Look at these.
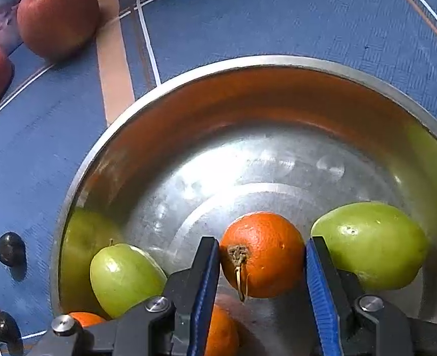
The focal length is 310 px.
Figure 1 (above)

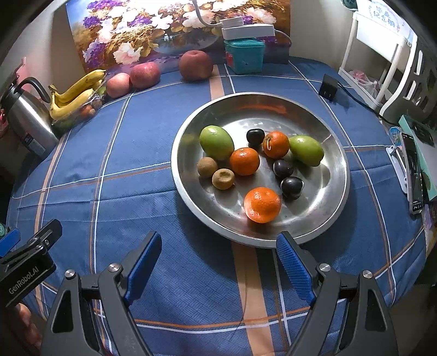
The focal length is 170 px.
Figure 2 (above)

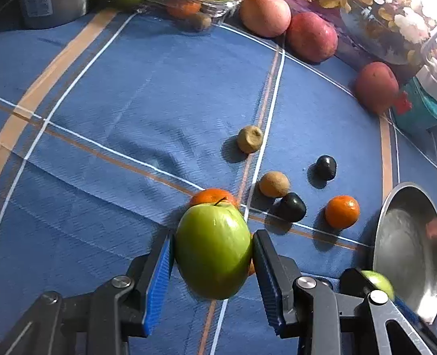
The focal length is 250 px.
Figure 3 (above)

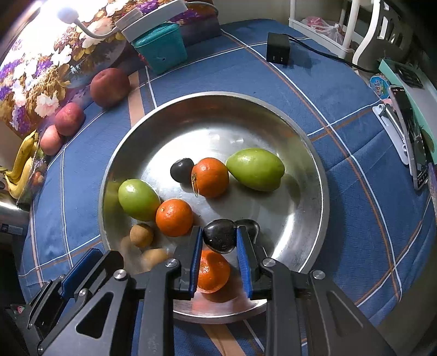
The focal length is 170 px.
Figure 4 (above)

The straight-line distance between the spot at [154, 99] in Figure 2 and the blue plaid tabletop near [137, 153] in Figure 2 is 146 millimeters.
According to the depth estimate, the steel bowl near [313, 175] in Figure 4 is 134 millimeters from the camera.
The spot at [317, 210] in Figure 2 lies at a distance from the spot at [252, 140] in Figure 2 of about 127 millimeters.
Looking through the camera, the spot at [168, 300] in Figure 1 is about 84 millimeters away.
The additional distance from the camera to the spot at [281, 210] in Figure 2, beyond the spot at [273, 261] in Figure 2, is 25 millimeters.
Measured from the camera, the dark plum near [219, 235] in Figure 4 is 114 millimeters away.
